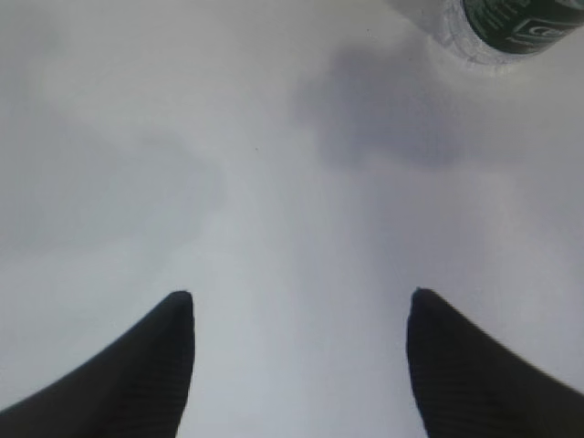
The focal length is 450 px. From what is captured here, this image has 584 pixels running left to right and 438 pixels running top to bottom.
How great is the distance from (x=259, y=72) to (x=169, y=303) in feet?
0.56

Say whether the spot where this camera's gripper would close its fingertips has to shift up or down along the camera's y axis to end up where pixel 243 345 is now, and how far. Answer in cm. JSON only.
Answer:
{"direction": "down", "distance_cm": 4.6}

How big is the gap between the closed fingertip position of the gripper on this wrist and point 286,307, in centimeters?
13.0

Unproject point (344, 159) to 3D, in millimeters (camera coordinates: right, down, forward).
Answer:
(29, -25, 247)

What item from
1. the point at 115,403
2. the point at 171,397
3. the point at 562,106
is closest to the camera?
the point at 115,403

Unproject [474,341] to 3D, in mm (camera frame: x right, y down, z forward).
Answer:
(36, 27, 90)

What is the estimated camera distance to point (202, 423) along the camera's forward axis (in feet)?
0.82

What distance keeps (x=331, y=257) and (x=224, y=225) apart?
2.43 inches

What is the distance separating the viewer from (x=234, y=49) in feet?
0.81

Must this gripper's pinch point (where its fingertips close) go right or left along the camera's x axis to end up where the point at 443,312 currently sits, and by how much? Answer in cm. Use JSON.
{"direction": "right", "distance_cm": 3.2}

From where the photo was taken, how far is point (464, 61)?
9.70 inches

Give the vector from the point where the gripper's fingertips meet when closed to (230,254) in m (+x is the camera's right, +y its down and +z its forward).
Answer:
(-0.036, -0.004, 0.128)

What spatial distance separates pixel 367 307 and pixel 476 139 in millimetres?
110

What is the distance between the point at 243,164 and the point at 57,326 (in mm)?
136

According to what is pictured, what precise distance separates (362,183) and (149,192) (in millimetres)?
118

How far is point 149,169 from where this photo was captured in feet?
0.81

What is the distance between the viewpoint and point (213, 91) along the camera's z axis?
24.8 centimetres

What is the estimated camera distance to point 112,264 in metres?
0.25

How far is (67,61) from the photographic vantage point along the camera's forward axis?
0.814ft

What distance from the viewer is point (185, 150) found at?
0.25 meters

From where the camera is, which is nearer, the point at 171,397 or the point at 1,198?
the point at 171,397

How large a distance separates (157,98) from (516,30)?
18.0 centimetres

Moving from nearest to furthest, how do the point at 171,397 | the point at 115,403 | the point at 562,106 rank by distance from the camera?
the point at 115,403 → the point at 171,397 → the point at 562,106

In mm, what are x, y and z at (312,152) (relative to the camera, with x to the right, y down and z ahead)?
(11, -28, 247)

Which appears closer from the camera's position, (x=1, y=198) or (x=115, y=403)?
(x=115, y=403)

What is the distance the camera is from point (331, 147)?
0.811 ft
